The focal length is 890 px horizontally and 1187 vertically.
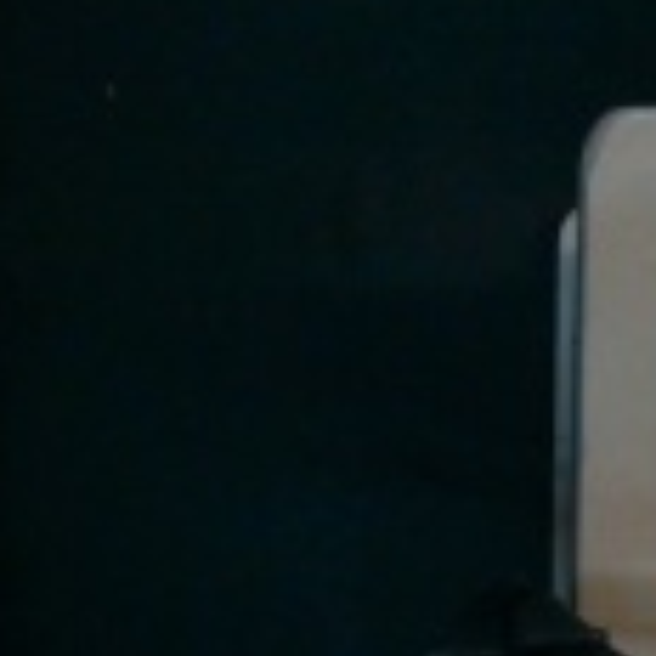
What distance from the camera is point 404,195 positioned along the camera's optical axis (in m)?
0.31

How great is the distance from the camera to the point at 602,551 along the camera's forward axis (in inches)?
5.75

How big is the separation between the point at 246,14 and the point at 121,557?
155mm

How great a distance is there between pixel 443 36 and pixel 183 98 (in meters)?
0.10

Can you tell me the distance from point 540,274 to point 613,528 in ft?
0.53

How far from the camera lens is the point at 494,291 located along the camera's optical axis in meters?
0.30

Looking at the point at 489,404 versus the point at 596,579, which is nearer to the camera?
the point at 596,579

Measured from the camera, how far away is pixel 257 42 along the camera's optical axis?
1.083 ft

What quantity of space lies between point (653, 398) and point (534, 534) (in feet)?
0.53

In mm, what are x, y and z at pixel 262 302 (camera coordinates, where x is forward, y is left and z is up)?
(328, 22, 6)

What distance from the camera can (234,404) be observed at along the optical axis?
331 millimetres

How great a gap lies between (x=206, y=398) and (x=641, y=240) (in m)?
0.21

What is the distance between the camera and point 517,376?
0.30 meters

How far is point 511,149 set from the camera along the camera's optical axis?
0.30 meters

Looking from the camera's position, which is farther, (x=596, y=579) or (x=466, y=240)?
(x=466, y=240)

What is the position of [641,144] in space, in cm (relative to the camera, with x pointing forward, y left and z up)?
(14.7, -5.3, 2.4)

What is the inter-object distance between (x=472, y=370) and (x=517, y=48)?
0.08m

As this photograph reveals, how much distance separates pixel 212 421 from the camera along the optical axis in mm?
333

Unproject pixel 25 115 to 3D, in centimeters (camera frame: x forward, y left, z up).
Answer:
(35.2, 10.7, 5.6)

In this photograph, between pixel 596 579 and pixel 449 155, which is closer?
pixel 596 579

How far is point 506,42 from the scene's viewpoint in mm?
305
